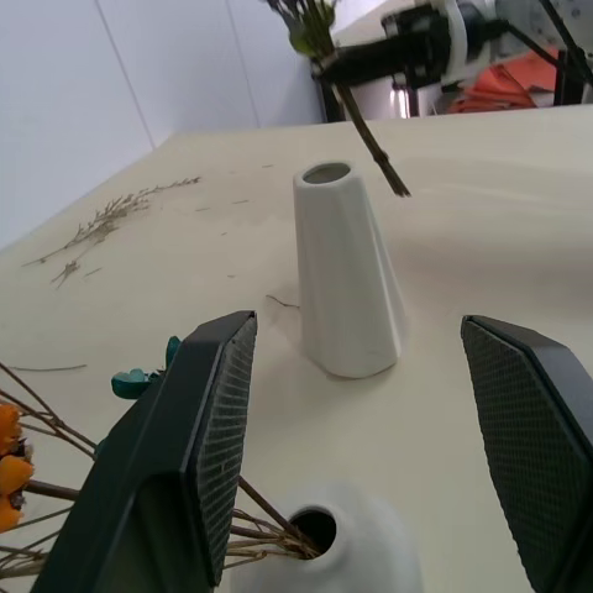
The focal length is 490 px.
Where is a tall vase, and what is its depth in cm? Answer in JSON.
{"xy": [349, 293], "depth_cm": 30.0}
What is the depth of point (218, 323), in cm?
9.3
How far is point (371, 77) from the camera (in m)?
0.354
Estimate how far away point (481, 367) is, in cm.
9.9
